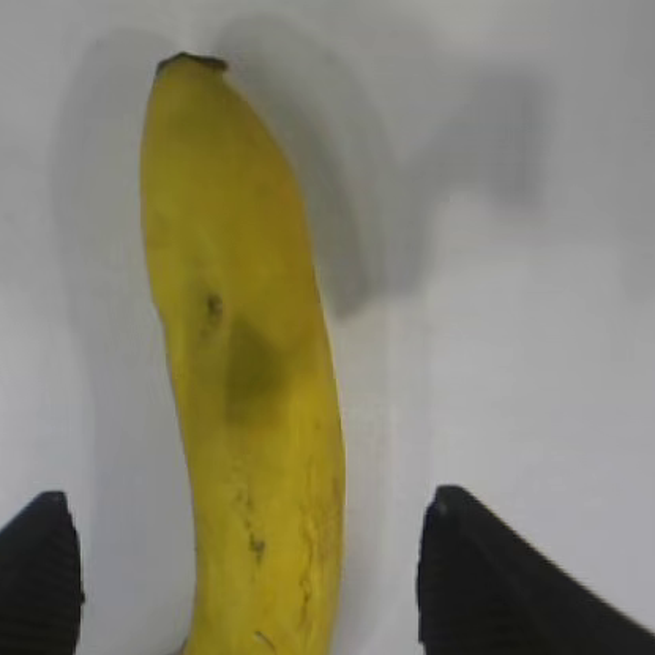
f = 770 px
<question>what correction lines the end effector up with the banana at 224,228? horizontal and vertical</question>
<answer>0.3 centimetres left and 3.4 centimetres up</answer>
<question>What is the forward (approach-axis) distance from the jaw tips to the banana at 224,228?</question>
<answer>roughly 4.0 centimetres</answer>
